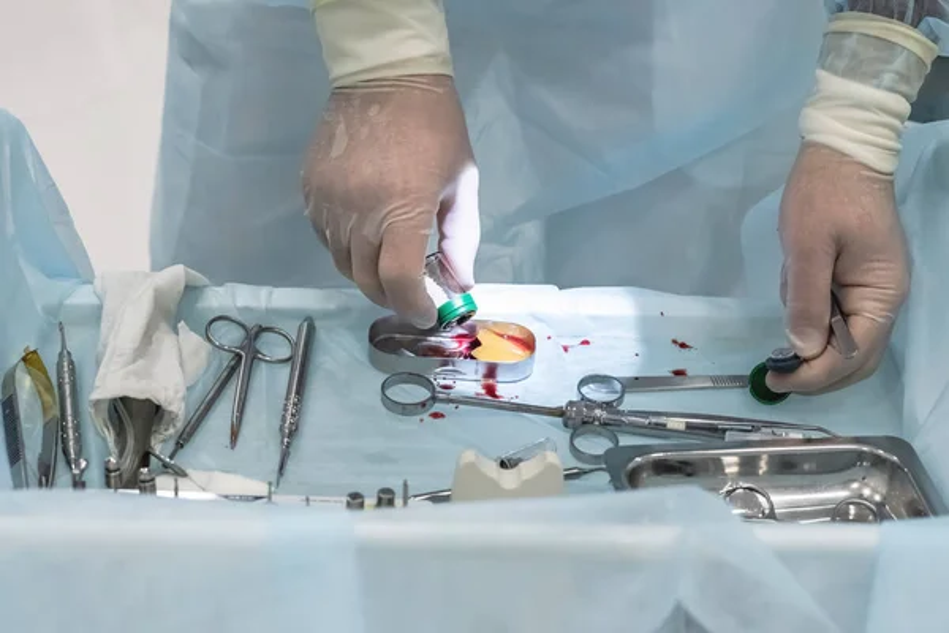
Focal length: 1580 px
> Checking: how far is the metal probe at [294, 391] from the white towel at [146, 347] (millimetres)? Leave out the unit.
83
> Checking: how far is the stainless steel tray at [791, 477] from the latex surgical glove at [850, 200] (millimetres)? Leave out the unit.
146
> Checking: how far is the surface at [714, 216] from the elastic glove cuff at [865, 87] (millimetres)? Leave out the unit.
251
> Checking: how far is the surface at [239, 27] from the surface at [933, 412] (millimetres)? Leave out the unit.
468
> Taking 600 mm as the threshold, is the latex surgical glove at [850, 200] beyond it from the camera? Write 1 for yes and 0 for no.
1
